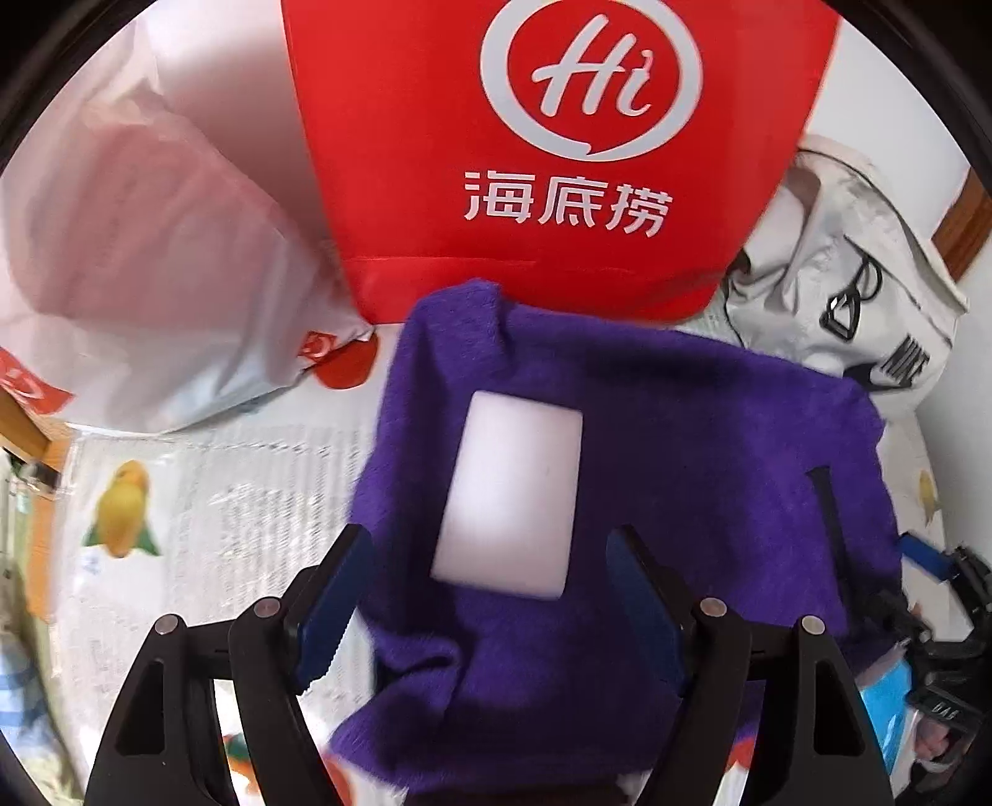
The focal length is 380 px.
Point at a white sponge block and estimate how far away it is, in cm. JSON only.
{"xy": [504, 538], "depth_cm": 13.8}
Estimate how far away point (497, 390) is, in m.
0.193
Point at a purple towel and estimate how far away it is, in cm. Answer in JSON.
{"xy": [704, 438], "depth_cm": 19.8}
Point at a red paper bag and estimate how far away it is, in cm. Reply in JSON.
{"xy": [583, 155], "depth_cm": 12.2}
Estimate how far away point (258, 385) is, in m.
0.174
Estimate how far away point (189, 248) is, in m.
0.104
